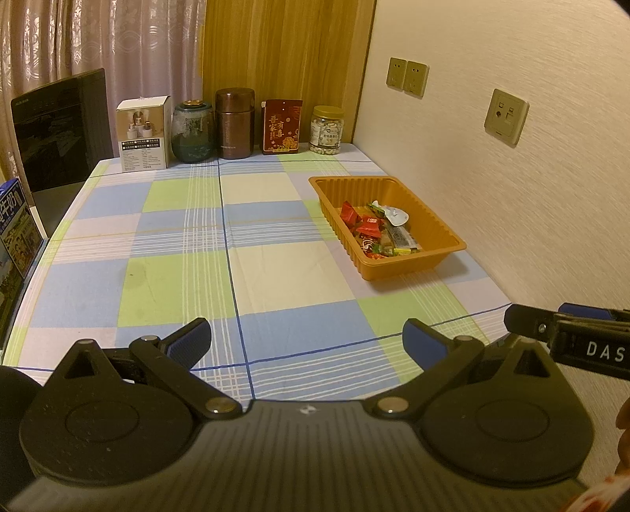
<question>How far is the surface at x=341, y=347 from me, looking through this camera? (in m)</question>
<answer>about 0.365 m</answer>
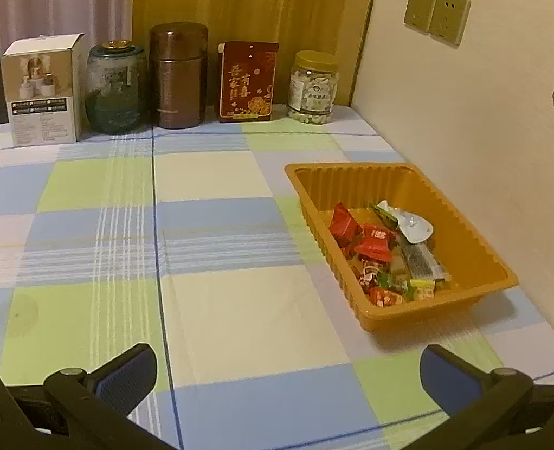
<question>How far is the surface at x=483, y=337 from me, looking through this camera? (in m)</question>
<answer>about 0.419 m</answer>
